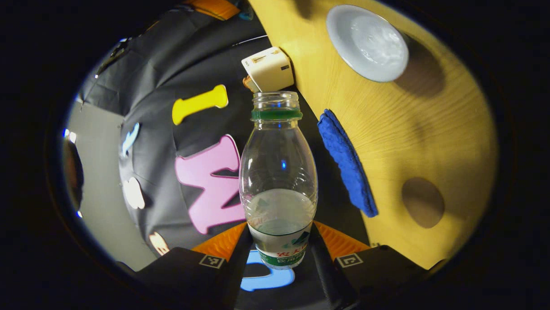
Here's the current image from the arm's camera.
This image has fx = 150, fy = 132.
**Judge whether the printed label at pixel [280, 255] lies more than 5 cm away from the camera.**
Yep

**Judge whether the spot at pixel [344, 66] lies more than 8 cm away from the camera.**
Yep

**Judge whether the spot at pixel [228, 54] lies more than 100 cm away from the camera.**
Nope

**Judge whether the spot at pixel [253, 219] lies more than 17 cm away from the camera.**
Nope

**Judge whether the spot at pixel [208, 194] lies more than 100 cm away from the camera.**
Nope

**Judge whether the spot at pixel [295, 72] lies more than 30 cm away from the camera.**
Yep

